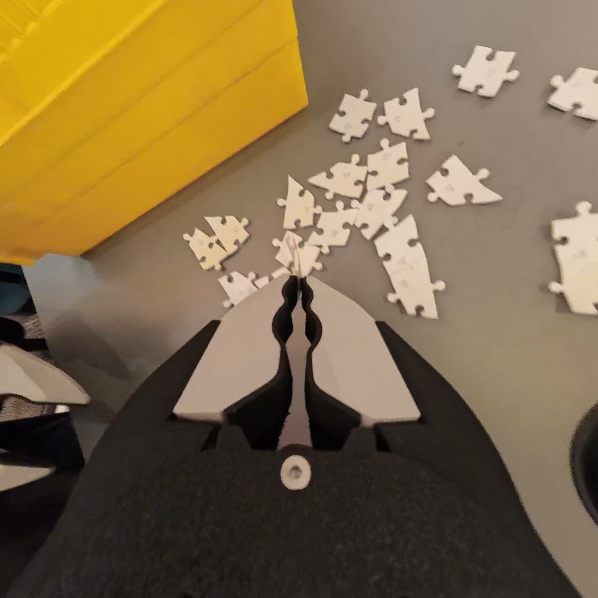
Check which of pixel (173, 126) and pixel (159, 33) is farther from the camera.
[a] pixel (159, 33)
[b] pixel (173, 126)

[b]

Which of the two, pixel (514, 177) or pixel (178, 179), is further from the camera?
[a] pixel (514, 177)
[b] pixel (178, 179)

[b]

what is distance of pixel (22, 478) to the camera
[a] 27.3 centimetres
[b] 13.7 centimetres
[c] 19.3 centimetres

[b]

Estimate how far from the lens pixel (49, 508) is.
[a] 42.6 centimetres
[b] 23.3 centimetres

[b]

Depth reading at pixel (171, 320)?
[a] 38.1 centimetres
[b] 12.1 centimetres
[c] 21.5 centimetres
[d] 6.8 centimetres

[c]

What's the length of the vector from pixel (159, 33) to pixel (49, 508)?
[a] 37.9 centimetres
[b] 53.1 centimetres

[a]

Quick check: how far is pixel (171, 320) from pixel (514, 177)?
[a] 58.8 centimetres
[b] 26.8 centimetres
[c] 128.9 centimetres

[b]

